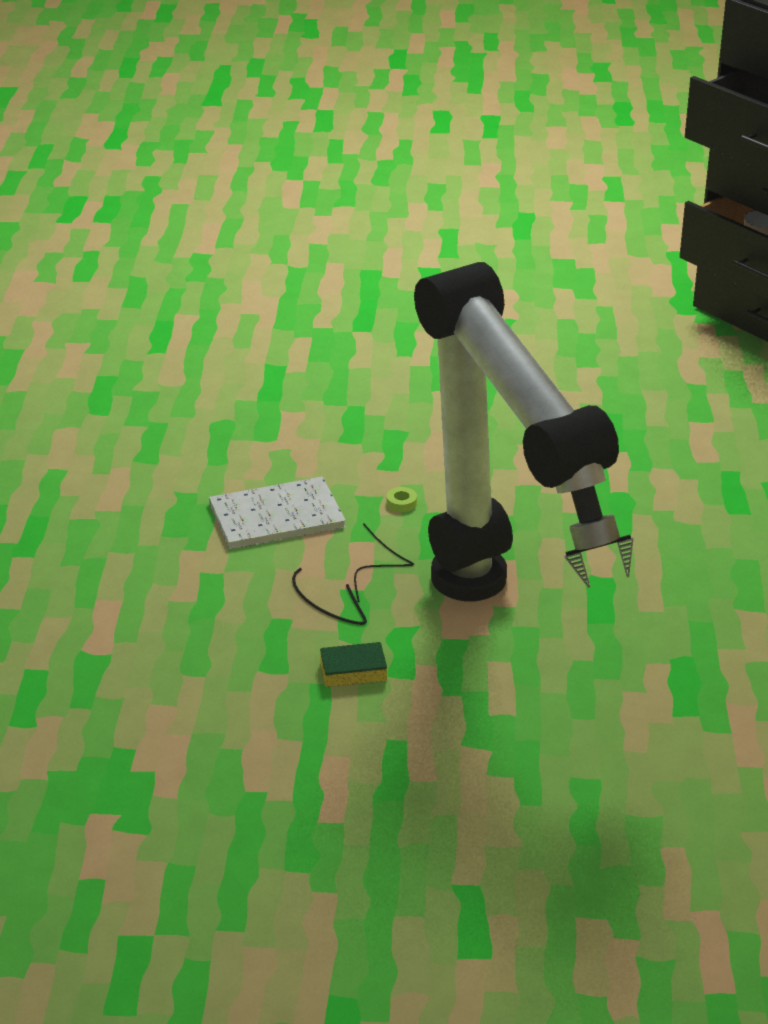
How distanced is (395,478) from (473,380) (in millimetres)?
575

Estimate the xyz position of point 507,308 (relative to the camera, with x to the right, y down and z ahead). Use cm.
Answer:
(28.9, -47.6, 456.1)

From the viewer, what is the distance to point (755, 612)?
3631 millimetres

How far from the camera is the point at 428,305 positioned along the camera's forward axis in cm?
339.6

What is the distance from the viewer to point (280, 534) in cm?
380.7

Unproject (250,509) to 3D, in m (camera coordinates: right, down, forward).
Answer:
(-0.264, -0.005, 3.866)

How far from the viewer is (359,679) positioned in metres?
3.455

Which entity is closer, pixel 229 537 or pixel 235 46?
pixel 229 537

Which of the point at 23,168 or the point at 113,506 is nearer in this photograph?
the point at 113,506

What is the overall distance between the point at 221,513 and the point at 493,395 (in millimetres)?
731

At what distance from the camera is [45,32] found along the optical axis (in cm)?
593.9

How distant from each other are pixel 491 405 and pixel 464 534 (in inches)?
27.25

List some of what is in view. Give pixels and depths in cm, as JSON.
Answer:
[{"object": "sponge", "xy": [353, 664], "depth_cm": 345.3}]

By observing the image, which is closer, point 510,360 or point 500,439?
point 510,360

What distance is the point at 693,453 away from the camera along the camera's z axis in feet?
13.336

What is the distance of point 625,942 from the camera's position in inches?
116.96

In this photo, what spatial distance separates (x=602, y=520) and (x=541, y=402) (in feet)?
0.726

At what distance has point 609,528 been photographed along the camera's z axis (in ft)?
10.598
